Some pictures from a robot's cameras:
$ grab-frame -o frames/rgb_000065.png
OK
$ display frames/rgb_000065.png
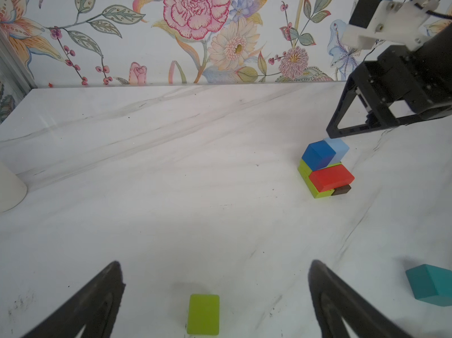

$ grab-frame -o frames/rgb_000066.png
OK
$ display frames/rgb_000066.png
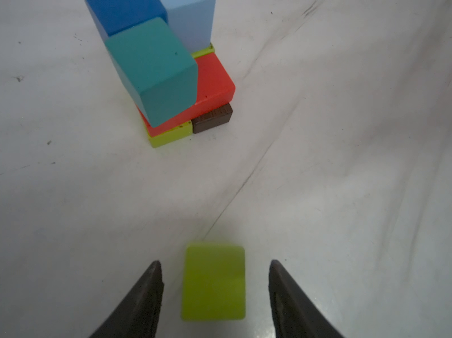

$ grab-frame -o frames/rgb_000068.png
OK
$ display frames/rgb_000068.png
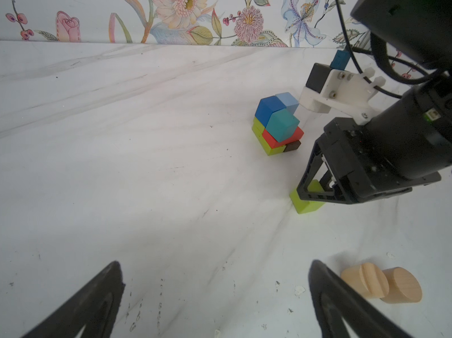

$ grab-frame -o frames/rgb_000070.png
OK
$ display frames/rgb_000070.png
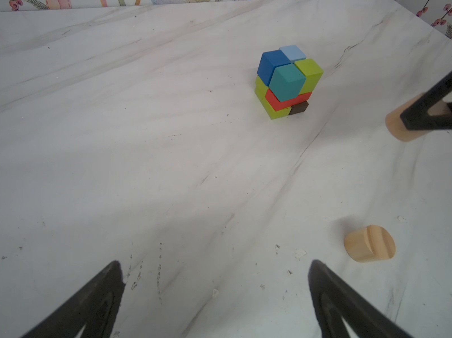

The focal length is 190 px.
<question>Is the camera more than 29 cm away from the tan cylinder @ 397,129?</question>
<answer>No.</answer>
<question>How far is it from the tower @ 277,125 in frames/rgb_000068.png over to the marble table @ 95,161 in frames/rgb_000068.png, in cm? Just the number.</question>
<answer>25.7</answer>
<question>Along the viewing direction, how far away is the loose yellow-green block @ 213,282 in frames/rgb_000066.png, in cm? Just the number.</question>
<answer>9.6</answer>
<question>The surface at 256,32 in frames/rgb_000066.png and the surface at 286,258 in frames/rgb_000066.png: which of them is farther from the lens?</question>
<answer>surface at 256,32 in frames/rgb_000066.png</answer>
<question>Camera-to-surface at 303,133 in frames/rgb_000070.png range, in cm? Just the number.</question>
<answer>28.5</answer>
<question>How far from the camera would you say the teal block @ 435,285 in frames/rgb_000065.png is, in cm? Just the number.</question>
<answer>22.6</answer>
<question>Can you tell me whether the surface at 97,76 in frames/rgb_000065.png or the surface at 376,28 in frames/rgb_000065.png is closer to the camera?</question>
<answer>surface at 376,28 in frames/rgb_000065.png</answer>
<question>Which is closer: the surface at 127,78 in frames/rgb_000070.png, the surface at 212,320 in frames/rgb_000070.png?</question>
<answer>surface at 212,320 in frames/rgb_000070.png</answer>
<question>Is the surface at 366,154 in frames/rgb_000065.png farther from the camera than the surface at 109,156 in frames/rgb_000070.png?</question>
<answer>Yes.</answer>
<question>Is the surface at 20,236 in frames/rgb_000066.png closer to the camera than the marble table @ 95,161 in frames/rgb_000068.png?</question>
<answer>Yes.</answer>
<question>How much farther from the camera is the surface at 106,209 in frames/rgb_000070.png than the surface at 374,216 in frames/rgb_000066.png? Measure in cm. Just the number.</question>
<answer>5.0</answer>
